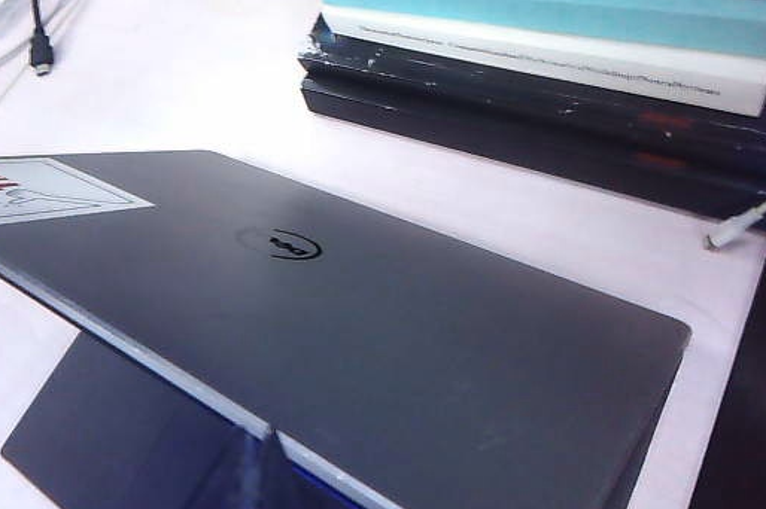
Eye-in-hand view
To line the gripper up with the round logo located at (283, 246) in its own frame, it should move 13 mm left and 104 mm down.
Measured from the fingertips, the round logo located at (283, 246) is 208 mm away.
